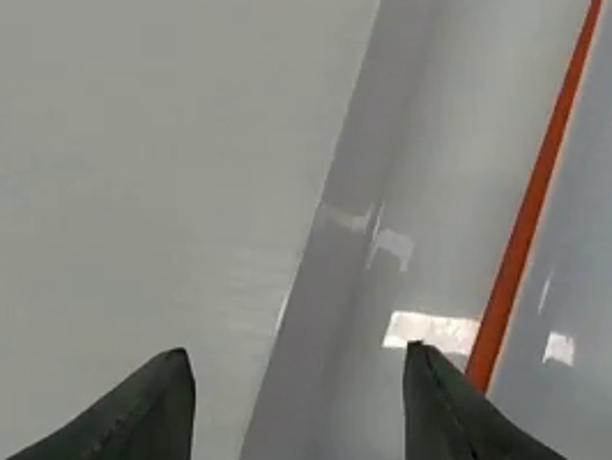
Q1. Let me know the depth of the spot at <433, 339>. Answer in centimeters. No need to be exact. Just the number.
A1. 24

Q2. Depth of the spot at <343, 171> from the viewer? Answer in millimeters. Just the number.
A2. 254

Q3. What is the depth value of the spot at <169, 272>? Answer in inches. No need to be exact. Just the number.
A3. 11

